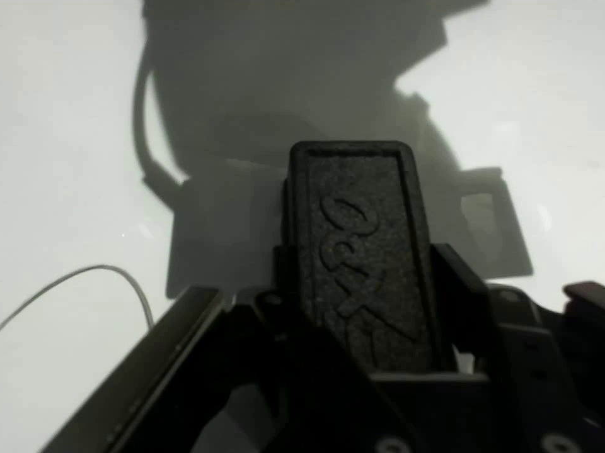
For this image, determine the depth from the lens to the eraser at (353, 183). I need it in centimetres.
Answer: 17.0
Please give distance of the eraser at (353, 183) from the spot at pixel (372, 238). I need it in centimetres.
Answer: 2.4
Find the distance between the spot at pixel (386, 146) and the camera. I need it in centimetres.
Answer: 17.8
